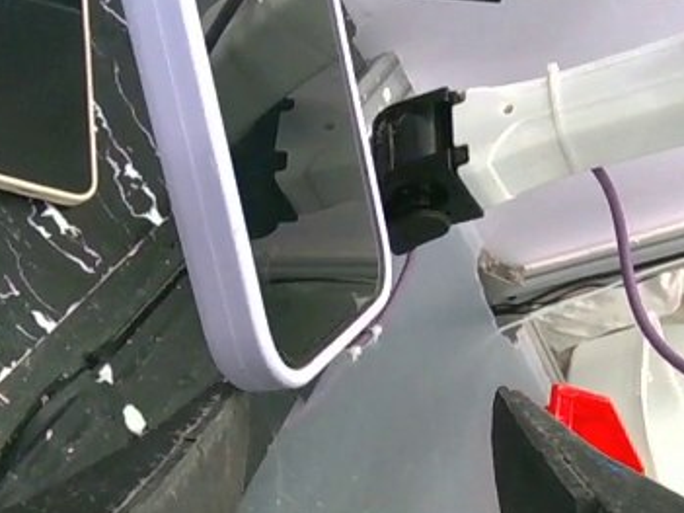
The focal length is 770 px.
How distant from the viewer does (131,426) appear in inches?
15.93

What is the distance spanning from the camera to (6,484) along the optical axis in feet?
1.118

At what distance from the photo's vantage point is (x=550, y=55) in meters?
0.752

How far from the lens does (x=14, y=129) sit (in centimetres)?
38.2

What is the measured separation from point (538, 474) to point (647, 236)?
728 millimetres

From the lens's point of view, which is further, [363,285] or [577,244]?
[577,244]

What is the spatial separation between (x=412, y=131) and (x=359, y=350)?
0.604 ft

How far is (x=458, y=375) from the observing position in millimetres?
737

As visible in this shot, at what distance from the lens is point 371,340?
61.0cm

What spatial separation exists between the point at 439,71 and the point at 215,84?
2.322 ft

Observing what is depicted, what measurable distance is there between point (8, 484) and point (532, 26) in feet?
2.008

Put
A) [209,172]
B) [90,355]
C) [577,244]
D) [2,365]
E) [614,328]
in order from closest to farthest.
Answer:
[209,172], [2,365], [90,355], [577,244], [614,328]

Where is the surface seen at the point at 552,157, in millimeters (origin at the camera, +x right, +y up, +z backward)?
(128, 60, -463)

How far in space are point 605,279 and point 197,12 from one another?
760mm

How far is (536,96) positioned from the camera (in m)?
0.464

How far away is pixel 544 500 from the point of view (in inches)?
4.13

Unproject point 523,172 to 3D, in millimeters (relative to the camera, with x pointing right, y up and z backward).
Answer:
(113, 51, -474)

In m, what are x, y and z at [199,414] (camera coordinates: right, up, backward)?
(-0.023, -0.026, -0.124)

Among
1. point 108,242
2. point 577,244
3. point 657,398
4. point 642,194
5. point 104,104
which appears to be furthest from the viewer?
point 657,398

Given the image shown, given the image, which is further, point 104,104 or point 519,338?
point 519,338

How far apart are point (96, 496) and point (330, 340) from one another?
66 mm

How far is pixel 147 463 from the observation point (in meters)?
0.100

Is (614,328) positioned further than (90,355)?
Yes
